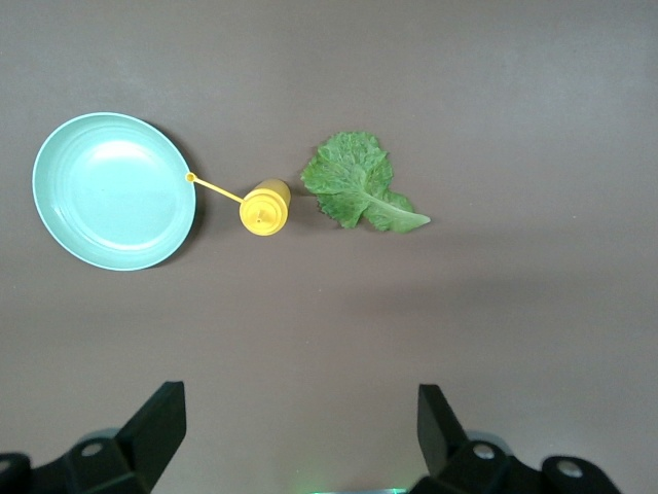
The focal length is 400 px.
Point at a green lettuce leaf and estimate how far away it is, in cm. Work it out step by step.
Position in the image: (348, 174)
Edges: (327, 140), (385, 229)
Size in pixels = sqrt((385 - 327)^2 + (229 - 140)^2) = 106 px
Actual size: about 13.9 cm
Distance from the camera = focal length * actual size / size in pixels = 400 * 13.9 / 106 = 52.5 cm
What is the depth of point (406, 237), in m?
0.56
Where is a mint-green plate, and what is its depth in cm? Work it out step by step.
Position in the image: (115, 200)
Edges: (33, 191), (193, 191)
Size in pixels = 193 - 33 = 160 px
Actual size: about 19.6 cm
Distance from the camera = focal length * actual size / size in pixels = 400 * 19.6 / 160 = 49.0 cm
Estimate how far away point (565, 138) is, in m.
0.54
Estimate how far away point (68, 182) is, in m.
0.51
